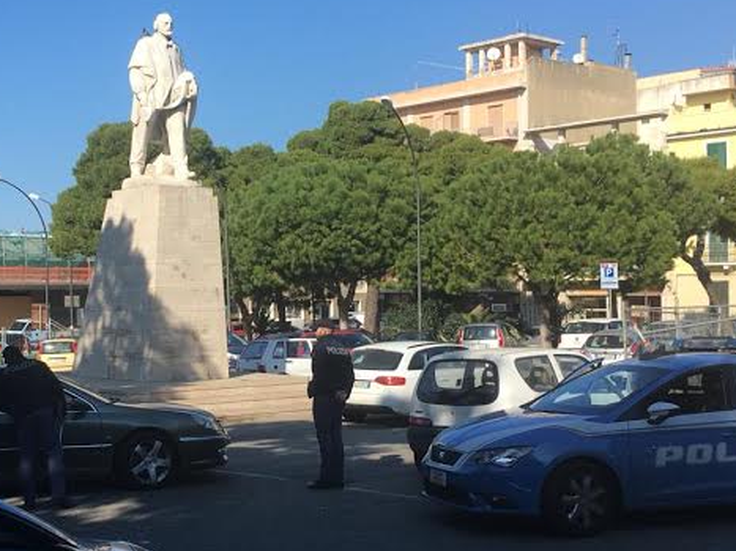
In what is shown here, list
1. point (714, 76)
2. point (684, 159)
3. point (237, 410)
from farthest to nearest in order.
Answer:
1. point (714, 76)
2. point (684, 159)
3. point (237, 410)

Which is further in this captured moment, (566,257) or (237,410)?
(566,257)

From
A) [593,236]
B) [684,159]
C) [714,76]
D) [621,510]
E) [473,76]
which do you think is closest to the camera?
[621,510]

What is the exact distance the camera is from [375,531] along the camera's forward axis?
9.75 m

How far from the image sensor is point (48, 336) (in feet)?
144

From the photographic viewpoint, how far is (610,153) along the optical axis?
151 ft

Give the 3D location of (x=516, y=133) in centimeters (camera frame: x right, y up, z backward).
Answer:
(880, 855, -7265)

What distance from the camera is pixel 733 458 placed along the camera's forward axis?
988cm

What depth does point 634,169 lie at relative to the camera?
45439 millimetres

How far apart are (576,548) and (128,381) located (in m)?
15.5

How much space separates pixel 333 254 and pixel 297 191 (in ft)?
9.27

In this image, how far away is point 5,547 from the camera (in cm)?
402

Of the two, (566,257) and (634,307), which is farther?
(634,307)

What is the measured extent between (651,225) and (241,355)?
20866 millimetres

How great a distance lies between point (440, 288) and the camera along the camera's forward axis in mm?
48311

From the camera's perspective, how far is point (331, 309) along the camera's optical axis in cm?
6055

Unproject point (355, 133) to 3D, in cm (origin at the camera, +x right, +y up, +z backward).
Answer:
(-66, 719, -6026)

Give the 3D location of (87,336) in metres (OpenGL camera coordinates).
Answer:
(-5.85, -1.27, -24.44)

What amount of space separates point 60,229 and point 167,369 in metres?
42.8

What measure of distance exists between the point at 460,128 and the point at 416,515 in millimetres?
66986

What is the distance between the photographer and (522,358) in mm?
13853

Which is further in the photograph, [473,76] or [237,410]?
[473,76]

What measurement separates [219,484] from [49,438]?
2.45 metres
